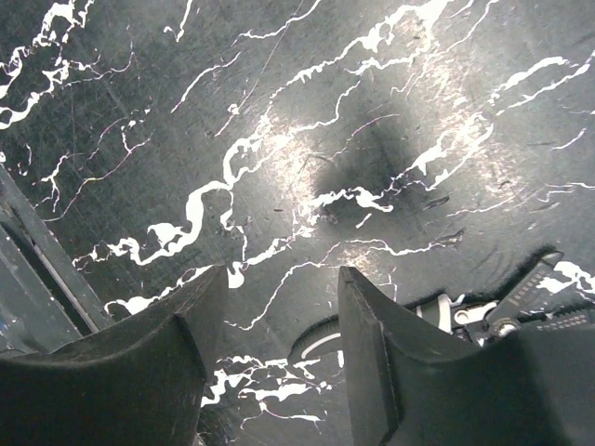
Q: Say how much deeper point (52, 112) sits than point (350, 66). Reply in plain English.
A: 49 mm more distance.
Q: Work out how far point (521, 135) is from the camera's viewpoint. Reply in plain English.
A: I'd estimate 196 mm.
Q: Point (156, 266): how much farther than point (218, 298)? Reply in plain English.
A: Point (156, 266) sits 136 mm further back.
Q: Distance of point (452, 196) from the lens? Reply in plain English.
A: It's 211 mm away.
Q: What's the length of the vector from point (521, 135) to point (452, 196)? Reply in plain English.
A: Around 43 mm.
